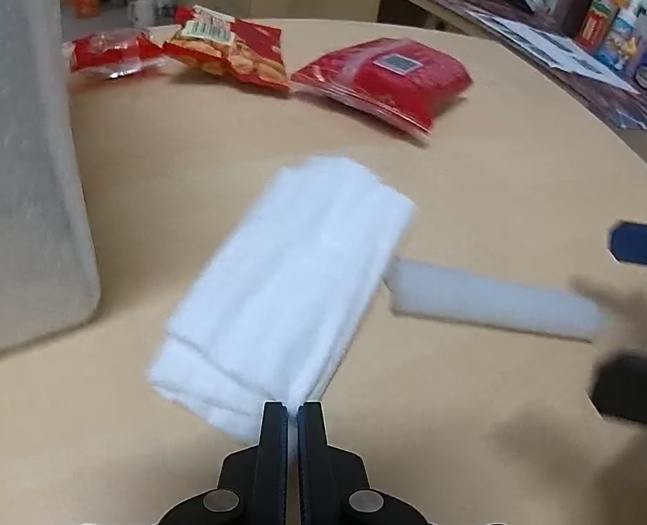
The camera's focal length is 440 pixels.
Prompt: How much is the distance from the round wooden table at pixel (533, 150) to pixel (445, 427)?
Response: 10 inches

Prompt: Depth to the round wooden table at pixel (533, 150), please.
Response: 12 inches

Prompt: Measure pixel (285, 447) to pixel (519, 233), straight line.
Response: 7 inches

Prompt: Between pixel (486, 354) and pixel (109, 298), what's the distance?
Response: 6 inches

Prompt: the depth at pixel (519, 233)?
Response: 9 inches

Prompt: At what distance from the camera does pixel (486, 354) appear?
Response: 6 inches

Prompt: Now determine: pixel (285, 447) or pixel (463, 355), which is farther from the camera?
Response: pixel (463, 355)

